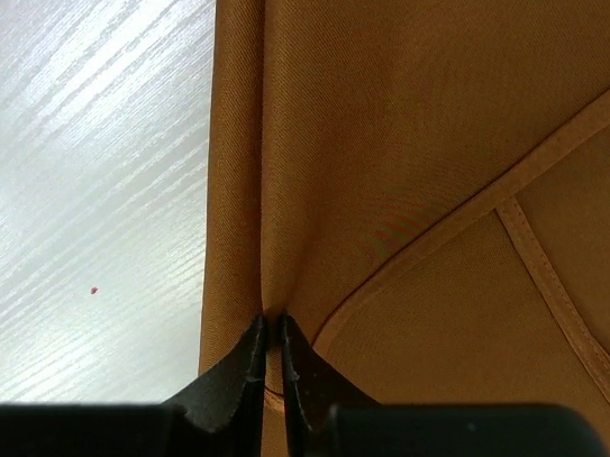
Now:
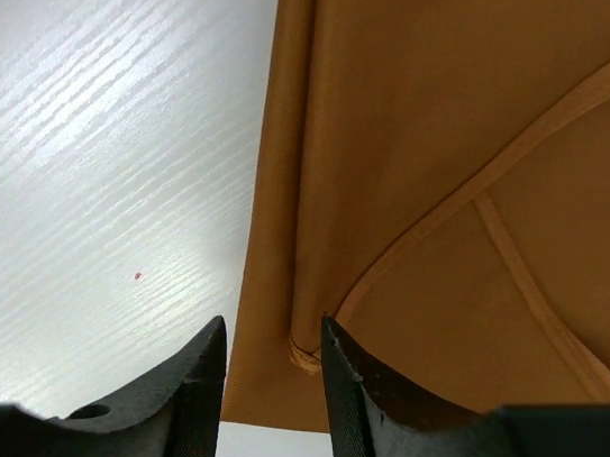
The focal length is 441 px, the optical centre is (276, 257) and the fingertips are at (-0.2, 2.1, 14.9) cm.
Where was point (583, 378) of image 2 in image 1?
out of view
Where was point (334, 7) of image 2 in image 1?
out of view
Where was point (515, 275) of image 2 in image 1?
[549, 301]
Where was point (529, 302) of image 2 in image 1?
[567, 333]
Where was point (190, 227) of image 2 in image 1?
[146, 237]
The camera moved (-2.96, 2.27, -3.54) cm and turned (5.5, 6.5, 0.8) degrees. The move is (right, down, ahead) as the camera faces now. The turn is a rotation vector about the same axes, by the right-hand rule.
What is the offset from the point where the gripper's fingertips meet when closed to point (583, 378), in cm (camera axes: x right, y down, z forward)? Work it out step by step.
Same point in image 1: out of view, so can't triangulate
Depth by eye ≈ 21.8 cm
Right of the camera ≈ 15.4 cm
Down from the camera ≈ 6.1 cm
From the fingertips = (right, down, depth) - fingertips = (15.4, 6.1, 21.8) - (-0.2, 2.1, 14.9) = (15.6, 4.0, 6.9) cm
Would the fingertips close on that exact spot? no
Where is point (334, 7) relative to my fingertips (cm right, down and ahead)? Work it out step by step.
Same point in image 1: out of view, so can't triangulate
Depth by eye ≈ 15.5 cm
Right of the camera = (x - centre x) · depth / focal length = (334 - 276) · 15.5 / 441 = 2.0 cm
Down from the camera = (y - centre y) · depth / focal length = (7 - 257) · 15.5 / 441 = -8.8 cm
From the fingertips = (right, down, depth) - fingertips = (2.0, -8.8, 15.5) - (-0.2, 2.1, 14.9) = (2.2, -10.9, 0.6) cm
Would the fingertips close on that exact spot? no
